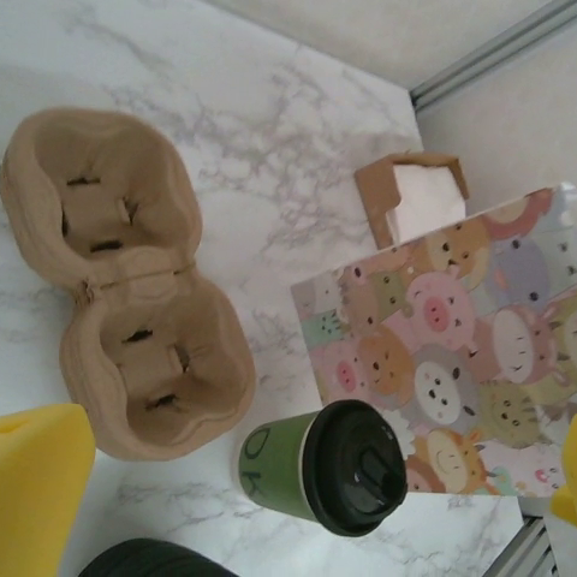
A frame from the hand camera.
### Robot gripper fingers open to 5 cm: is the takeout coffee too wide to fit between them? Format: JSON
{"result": true}

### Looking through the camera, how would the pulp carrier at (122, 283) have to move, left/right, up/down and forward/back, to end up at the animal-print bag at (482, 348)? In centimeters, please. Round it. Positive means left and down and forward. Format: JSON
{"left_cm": -23, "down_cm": 5, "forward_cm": 7}

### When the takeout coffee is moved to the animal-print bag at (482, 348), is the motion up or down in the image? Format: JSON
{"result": "up"}

